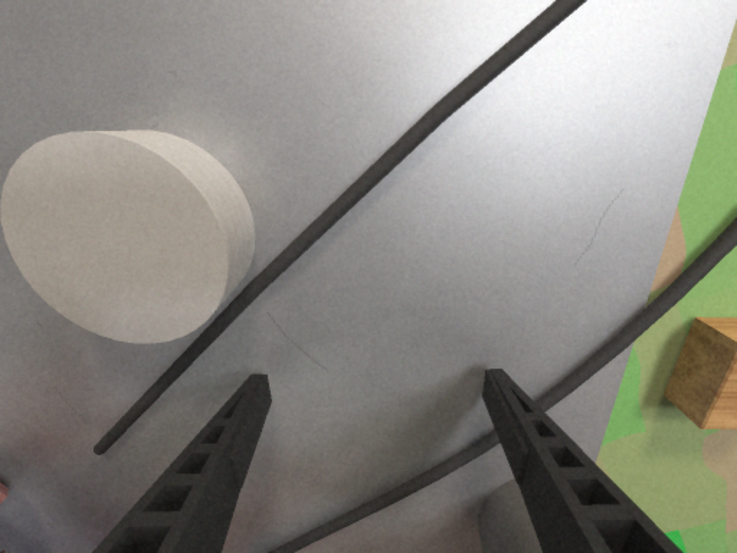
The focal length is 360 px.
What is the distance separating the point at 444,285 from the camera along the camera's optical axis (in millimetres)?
109

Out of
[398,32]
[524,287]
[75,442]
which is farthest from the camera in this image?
[75,442]

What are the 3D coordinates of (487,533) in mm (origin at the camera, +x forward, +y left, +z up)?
(136, -45, -98)

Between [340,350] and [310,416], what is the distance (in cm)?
3.1

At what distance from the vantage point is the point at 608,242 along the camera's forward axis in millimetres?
103

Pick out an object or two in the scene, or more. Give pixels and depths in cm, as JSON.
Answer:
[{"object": "cap", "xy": [127, 231], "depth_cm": 8.2}]

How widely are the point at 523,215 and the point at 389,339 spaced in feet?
0.181

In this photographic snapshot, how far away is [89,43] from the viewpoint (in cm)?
8.6

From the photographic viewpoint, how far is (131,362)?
0.122 meters

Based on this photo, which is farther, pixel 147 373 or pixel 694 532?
pixel 694 532

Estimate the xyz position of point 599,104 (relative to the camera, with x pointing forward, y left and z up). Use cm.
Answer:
(8.9, -5.8, 4.3)

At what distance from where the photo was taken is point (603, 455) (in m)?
0.136

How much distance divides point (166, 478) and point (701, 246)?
0.153m

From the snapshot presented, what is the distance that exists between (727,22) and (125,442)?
0.724 ft

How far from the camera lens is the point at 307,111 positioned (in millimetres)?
91

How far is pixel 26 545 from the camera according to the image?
0.162m

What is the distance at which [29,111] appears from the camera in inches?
3.61

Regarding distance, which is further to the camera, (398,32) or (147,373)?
(147,373)
